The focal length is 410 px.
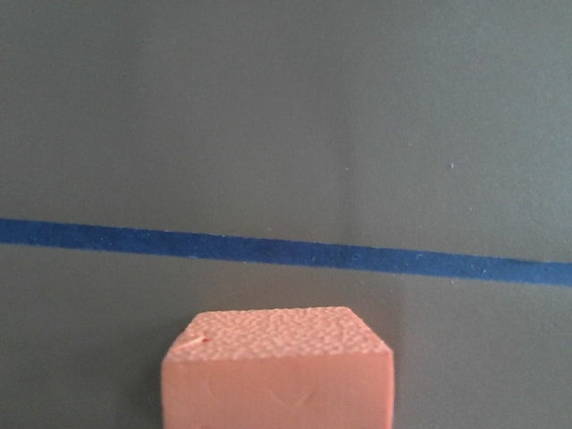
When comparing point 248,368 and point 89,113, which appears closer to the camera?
point 248,368

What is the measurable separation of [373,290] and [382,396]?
61mm

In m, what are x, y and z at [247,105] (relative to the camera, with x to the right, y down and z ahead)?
(-0.015, -0.044, 0.164)

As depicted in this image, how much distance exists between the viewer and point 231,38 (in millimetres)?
165

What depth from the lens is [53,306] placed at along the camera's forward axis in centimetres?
15.8

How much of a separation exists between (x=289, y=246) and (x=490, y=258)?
81mm

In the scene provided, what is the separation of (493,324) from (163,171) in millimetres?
145

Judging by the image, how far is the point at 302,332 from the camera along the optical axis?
0.420 ft

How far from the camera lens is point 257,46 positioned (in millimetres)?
165

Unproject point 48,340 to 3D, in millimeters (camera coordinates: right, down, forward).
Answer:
(-91, 47, 158)

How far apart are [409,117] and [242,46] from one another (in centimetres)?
7.2

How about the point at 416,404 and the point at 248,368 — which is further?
the point at 416,404

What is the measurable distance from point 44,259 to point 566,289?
0.207 metres

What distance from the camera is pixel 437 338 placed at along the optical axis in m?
0.165

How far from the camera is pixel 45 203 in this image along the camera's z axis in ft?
0.524

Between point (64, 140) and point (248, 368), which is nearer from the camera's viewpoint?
point (248, 368)

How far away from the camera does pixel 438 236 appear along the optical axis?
16.6 centimetres

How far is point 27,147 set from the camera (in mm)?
160

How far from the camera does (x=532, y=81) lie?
0.170 m

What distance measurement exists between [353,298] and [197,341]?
0.224 ft

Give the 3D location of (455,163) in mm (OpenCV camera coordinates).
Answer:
(68, -21, 167)
